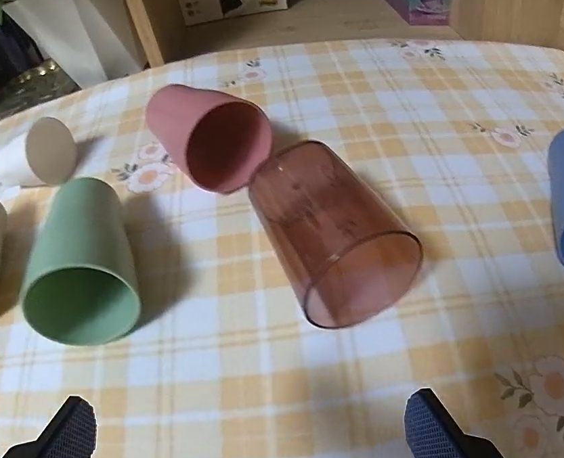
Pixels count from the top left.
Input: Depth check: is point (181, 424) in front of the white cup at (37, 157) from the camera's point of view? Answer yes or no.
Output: Yes
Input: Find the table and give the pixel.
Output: (321, 383)
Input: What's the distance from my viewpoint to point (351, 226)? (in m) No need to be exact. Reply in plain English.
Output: Along the camera's viewing axis, point (351, 226) is 0.19 metres out.
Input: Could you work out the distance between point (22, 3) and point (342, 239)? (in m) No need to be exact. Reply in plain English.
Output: The vector from point (22, 3) to point (342, 239) has a length of 0.46 metres.
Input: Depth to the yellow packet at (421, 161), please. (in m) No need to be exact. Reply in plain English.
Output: I can't tell, because I don't see any yellow packet.
